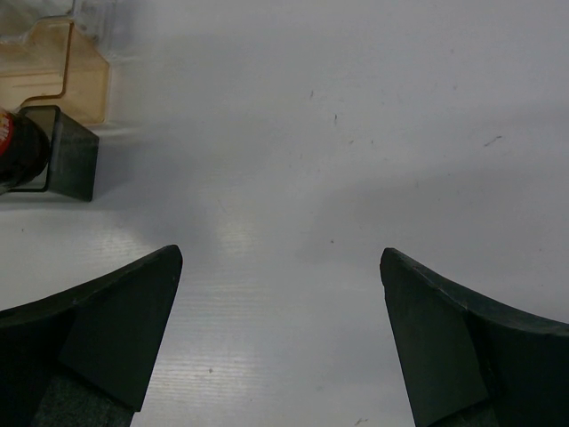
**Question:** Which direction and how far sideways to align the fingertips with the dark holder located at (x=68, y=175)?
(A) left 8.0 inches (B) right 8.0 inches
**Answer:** A

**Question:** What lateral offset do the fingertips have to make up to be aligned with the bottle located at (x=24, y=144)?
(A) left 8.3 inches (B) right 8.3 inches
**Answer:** A

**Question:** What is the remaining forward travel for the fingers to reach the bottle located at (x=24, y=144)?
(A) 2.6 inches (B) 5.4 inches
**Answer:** B

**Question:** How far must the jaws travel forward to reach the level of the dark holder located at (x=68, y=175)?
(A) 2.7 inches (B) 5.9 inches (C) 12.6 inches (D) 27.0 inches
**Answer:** B

